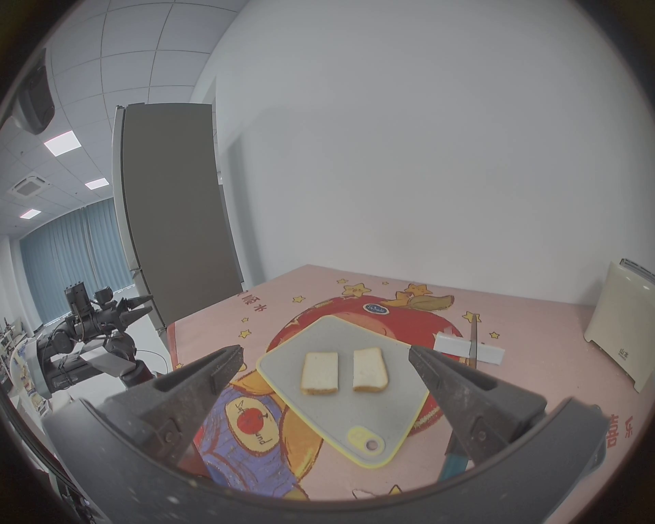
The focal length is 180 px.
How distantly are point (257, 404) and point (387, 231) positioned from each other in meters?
0.517

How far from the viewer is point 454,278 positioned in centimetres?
42.2

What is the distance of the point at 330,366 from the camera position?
249 millimetres

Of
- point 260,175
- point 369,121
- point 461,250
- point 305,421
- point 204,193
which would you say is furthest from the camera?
point 260,175

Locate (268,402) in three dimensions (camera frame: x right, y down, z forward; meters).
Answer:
(-0.084, 0.202, 0.208)

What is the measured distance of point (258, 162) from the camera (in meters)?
0.825

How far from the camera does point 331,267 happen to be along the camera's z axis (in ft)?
2.335

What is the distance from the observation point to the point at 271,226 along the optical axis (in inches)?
35.77

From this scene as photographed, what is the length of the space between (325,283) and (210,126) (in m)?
0.971

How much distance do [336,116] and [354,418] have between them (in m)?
0.746

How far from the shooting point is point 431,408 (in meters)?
0.163

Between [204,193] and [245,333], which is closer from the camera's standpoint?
[245,333]

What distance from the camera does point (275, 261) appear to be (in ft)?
3.222

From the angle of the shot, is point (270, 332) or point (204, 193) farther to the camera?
point (204, 193)

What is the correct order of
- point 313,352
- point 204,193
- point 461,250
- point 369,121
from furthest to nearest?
point 204,193 > point 369,121 > point 461,250 > point 313,352

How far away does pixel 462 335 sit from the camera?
0.265 metres

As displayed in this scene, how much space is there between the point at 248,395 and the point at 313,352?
0.410ft

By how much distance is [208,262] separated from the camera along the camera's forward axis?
0.809m

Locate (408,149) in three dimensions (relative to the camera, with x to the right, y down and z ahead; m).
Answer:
(0.219, -0.300, 0.399)

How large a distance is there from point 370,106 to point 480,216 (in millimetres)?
428

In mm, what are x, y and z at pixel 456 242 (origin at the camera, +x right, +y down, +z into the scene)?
(336, -51, 394)

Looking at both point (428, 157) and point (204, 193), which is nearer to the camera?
point (428, 157)

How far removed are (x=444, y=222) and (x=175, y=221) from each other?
105.7 cm
